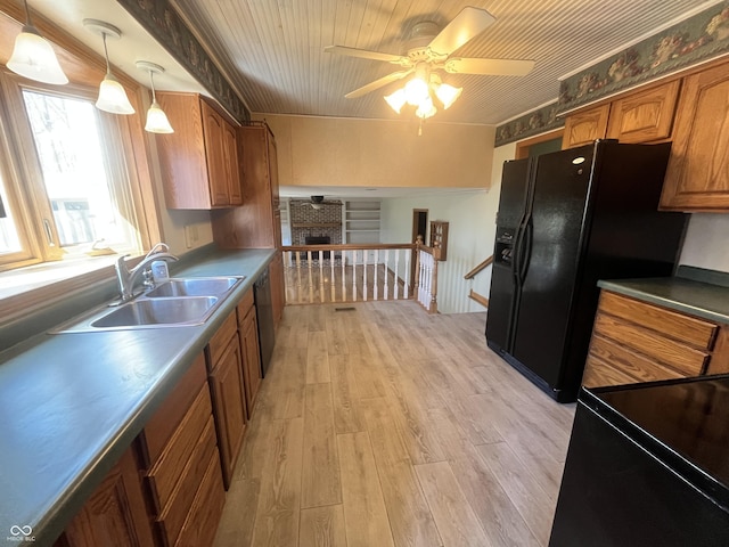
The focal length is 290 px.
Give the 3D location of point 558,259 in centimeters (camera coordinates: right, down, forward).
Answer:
(132, -10, 197)

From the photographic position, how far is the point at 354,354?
2719mm

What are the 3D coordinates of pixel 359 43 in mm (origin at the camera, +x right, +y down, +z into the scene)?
(-35, -1545, 1955)

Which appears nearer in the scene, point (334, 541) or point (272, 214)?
point (334, 541)

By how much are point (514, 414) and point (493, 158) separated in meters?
3.20

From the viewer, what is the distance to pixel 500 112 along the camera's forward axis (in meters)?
3.32

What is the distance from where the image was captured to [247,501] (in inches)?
54.4

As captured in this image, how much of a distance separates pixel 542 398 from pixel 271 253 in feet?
8.31

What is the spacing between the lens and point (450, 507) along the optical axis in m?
1.37

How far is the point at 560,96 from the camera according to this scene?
2572mm

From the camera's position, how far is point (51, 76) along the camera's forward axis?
1006 millimetres

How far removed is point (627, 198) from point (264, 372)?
2749 millimetres

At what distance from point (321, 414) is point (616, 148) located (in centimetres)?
245

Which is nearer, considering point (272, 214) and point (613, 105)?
point (613, 105)

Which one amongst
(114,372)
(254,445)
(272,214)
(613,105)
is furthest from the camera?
(272,214)

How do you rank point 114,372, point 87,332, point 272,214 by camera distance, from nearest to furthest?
point 114,372
point 87,332
point 272,214

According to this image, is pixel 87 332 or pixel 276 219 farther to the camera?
pixel 276 219

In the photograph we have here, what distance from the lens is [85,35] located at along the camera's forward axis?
133 centimetres

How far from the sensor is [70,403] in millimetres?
719

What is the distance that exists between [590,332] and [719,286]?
0.72 m

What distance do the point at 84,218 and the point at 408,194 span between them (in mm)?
4615

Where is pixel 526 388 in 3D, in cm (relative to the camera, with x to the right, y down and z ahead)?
(125, 88, 224)

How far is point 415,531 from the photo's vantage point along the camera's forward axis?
1.27 m
